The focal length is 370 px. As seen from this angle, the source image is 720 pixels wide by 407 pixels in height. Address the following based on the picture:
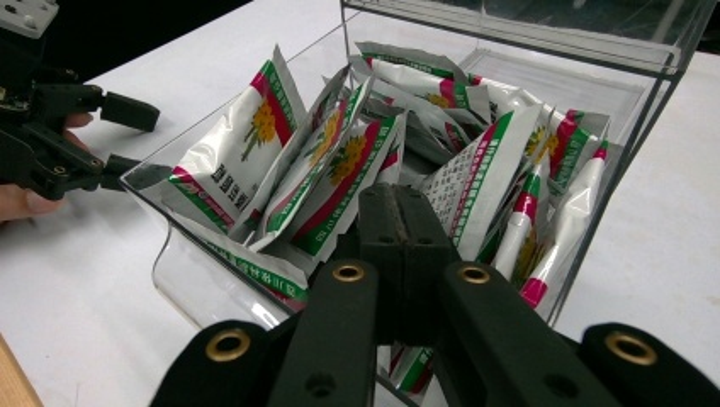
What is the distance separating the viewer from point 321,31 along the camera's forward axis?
428 millimetres

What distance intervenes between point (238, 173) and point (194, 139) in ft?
0.070

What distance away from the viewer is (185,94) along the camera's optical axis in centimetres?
36.0

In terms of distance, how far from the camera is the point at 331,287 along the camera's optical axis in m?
0.069

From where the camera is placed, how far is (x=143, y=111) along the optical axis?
307mm

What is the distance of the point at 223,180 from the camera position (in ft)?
0.479

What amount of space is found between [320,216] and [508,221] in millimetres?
85

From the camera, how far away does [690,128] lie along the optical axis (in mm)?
265

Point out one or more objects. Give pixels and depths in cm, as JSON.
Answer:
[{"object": "sachets", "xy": [340, 170], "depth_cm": 16.5}]

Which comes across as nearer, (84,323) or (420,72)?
(420,72)

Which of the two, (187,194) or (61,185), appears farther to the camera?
(61,185)

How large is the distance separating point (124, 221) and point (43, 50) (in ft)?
0.368

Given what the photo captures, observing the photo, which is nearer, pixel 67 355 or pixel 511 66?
pixel 67 355

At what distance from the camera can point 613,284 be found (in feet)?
0.633

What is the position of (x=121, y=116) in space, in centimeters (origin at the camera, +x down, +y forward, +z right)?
(-7.2, 30.2, -19.6)

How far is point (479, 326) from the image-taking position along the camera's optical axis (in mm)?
58

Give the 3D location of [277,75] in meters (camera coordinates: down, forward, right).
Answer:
(-0.054, 0.155, -0.034)

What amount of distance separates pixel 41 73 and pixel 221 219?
0.703 ft
